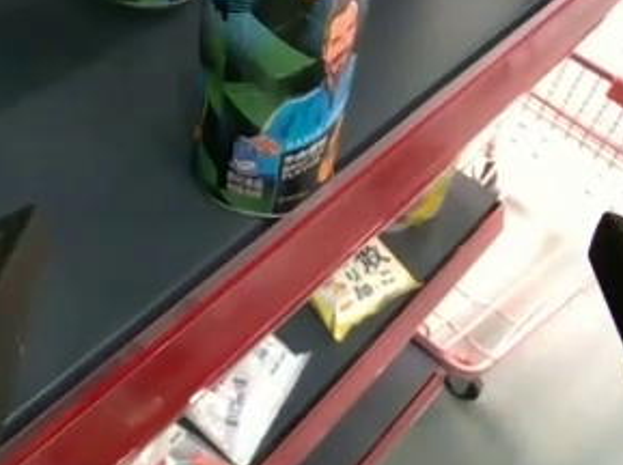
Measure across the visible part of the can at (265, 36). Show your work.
Actual span ≈ 6.1 cm
Edge pixels: (202, 33), (355, 42)
Span in the image = √((355 − 202)² + (42 − 33)²) = 153 px
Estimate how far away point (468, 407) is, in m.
1.323
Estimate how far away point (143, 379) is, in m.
0.283
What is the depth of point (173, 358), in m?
0.292
